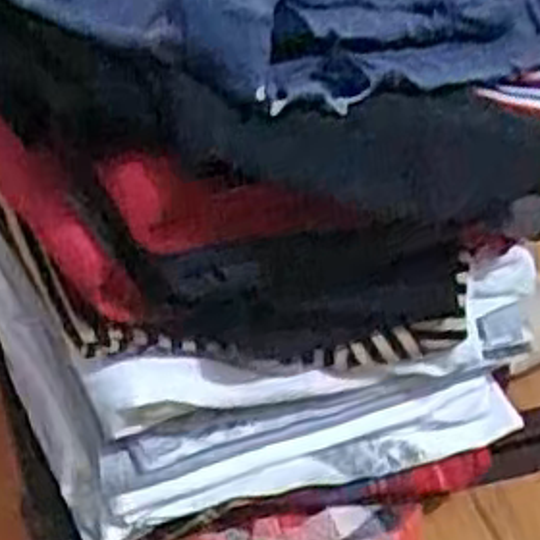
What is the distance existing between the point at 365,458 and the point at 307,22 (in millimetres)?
213

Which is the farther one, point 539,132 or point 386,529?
point 386,529

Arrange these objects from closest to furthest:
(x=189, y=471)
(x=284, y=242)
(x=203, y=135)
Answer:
(x=203, y=135), (x=284, y=242), (x=189, y=471)

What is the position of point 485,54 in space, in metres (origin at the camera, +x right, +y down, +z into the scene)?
(0.085, -0.086, 0.461)

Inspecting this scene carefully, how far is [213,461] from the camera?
50.5 centimetres

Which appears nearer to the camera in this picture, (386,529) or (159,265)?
(159,265)

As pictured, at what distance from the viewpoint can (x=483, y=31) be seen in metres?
0.466

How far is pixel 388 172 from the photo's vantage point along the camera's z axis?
43.8cm

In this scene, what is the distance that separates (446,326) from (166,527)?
6.34 inches

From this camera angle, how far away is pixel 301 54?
0.424 m

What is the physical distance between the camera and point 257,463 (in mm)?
514

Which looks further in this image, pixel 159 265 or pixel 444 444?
pixel 444 444

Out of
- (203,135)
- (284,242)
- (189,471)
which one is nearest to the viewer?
(203,135)

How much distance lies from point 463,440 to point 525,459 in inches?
3.38

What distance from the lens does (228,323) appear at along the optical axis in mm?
456

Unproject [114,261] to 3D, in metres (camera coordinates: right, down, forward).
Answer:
(-0.060, -0.003, 0.430)

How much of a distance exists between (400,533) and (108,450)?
15.6 cm

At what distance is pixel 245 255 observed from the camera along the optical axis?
0.435m

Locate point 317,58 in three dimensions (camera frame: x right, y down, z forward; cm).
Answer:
(1.7, -7.9, 42.6)

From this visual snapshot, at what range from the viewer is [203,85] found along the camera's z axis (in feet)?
1.298

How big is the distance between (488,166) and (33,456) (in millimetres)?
280

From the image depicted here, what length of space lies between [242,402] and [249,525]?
0.271 ft

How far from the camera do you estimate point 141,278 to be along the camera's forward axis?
432 millimetres
